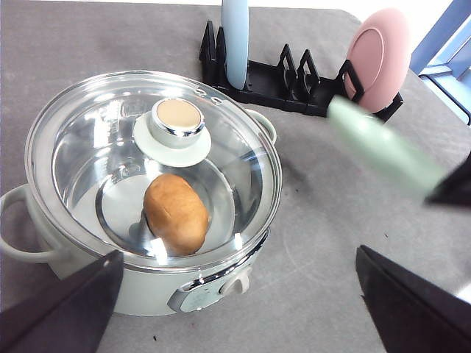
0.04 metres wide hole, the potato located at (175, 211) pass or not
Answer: no
